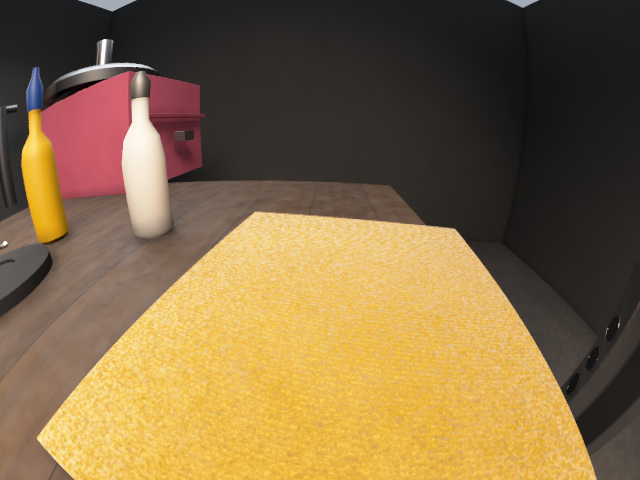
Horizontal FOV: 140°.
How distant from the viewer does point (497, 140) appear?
1785 millimetres

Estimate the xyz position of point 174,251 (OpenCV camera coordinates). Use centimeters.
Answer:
(-22.8, 1.8, 36.6)

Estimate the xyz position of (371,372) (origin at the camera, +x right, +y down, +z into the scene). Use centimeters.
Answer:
(3.9, 10.0, 17.8)

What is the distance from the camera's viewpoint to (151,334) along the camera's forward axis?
195 millimetres

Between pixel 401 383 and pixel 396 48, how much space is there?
7.084 feet

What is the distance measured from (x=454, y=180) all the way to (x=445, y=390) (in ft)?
7.137

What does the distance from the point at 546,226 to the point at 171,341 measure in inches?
92.85

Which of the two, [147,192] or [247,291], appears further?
[147,192]

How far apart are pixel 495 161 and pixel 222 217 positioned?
2.294m

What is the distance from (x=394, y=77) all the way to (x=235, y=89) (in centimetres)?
123.2

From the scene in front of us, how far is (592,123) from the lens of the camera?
923 mm

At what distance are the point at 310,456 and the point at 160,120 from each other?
1.078 metres

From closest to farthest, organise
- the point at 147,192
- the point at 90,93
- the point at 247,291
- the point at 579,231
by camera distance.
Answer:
the point at 247,291
the point at 147,192
the point at 90,93
the point at 579,231

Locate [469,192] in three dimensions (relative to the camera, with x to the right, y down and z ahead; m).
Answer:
(1.302, -0.414, 1.998)

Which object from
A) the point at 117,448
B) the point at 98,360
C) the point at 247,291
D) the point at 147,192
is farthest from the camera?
the point at 147,192

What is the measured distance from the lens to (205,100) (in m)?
1.779

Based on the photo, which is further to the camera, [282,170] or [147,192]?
[282,170]

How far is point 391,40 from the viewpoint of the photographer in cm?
153.5

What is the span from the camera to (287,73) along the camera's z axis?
1691 mm

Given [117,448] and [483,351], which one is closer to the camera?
[117,448]

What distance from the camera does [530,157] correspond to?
1679mm

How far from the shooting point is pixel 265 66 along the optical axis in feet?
5.471

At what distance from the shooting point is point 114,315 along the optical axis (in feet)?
0.721
